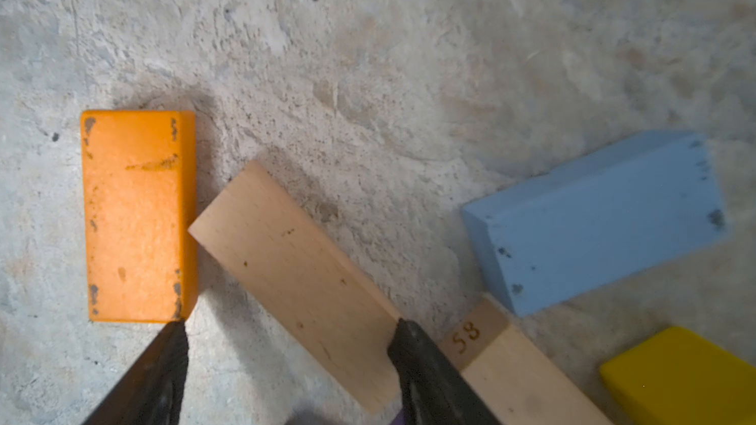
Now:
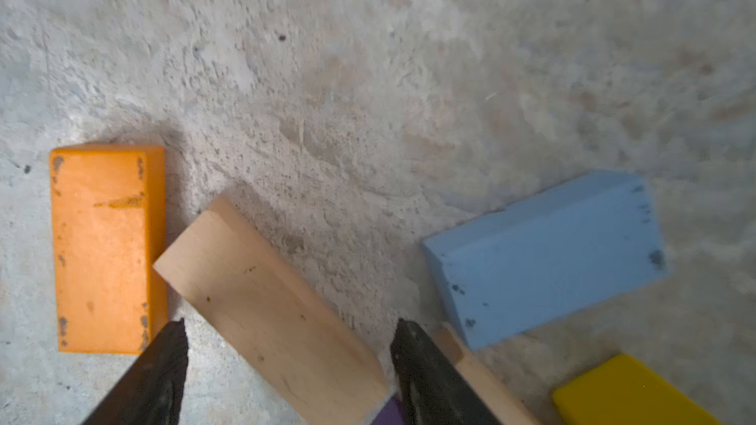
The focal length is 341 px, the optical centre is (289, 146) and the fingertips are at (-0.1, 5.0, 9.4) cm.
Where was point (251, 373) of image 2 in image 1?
[285, 346]
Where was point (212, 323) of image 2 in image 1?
[249, 289]
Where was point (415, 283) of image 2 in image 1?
[454, 252]
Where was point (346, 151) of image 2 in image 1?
[382, 114]
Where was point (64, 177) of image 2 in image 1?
[96, 138]
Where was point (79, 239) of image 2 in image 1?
[111, 203]
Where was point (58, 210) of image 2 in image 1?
[89, 173]
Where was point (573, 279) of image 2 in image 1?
[627, 242]
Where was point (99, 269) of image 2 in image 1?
[131, 234]
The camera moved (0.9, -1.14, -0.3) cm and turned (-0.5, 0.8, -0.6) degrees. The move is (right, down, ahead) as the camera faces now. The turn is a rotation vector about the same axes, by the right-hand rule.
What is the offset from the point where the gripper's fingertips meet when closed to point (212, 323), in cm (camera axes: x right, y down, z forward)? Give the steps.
In image 1: (249, 289)
Lens distortion: small
Corrected for the turn = (249, 289) rotated by (0.5, -0.8, 0.6) degrees = (243, 285)
Parallax in y = 285 - 323 = -38 px
Pixels from centre = 285 - 146 = 139 px
Depth = (focal length * move down - pixels from centre * move ahead) / parallax = (341 * (-1.14) - 139 * (-0.3)) / (-38) = (-388.74 - (-41.7)) / (-38) = -347.04 / (-38) = 9.1 cm
Right of the camera ~ -2.0 cm
Down from the camera ~ 4.4 cm
From the fingertips = (right, down, depth) - fingertips = (-2.0, 4.4, 9.1) - (-0.1, 5.0, 9.4) = (-1.9, -0.6, -0.3) cm
Between the fingers? yes
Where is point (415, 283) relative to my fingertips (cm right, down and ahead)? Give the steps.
In image 1: (454, 252)
Lens distortion: small
Corrected for the turn = (454, 252) rotated by (0.5, -0.8, 0.6) degrees = (447, 250)
Parallax in y = 250 - 283 = -33 px
Pixels from centre = 250 - 146 = 104 px
Depth = (focal length * move down - pixels from centre * move ahead) / parallax = (341 * (-1.14) - 104 * (-0.3)) / (-33) = (-388.74 - (-31.2)) / (-33) = -357.54 / (-33) = 10.8 cm
Right of the camera ~ 4.0 cm
Down from the camera ~ 4.0 cm
From the fingertips = (right, down, depth) - fingertips = (4.0, 4.0, 10.8) - (-0.1, 5.0, 9.4) = (4.1, -1.0, 1.4) cm
Between the fingers? no
